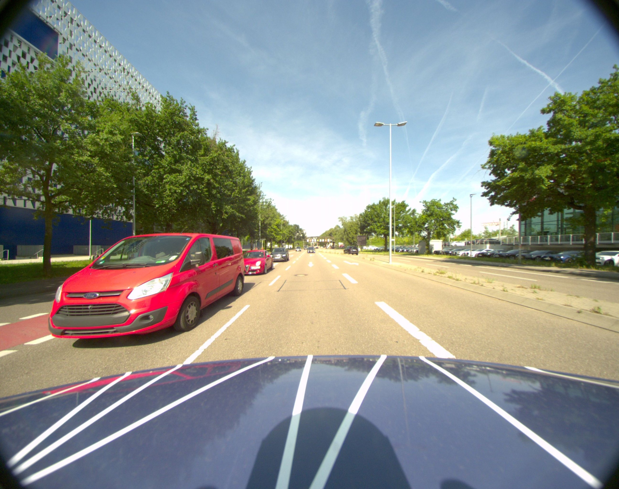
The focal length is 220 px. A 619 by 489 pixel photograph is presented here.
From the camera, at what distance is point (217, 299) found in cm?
541

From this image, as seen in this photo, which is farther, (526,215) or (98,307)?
(526,215)

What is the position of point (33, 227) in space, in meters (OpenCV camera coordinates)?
(-27.97, -1.92, 21.91)

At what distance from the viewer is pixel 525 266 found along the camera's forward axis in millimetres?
16891

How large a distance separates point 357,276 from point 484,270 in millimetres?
10212

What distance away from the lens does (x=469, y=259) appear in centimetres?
2442

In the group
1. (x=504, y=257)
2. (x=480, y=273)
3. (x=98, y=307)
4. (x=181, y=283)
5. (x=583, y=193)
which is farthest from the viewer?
(x=504, y=257)

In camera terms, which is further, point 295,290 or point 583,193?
point 583,193

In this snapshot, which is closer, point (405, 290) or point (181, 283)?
point (181, 283)

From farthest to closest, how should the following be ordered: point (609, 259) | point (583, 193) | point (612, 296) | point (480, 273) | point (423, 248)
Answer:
point (423, 248), point (609, 259), point (583, 193), point (480, 273), point (612, 296)

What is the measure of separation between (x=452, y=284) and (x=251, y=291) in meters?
7.45

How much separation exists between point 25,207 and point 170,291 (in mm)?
31215

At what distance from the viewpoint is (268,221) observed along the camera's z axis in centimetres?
4881

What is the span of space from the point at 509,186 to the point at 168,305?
2224cm

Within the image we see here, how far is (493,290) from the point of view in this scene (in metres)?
6.67

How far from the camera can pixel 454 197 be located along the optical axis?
1271 inches

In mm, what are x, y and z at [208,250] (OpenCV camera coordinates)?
(-2447, 81, 5201)

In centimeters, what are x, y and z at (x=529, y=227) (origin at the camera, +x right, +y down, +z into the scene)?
(5214, -471, 5181)

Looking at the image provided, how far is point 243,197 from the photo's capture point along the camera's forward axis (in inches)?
1135

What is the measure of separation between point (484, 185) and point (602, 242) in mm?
24885

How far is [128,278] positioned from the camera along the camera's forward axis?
12.1 feet

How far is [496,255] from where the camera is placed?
24811 millimetres

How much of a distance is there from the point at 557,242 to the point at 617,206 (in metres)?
25.1
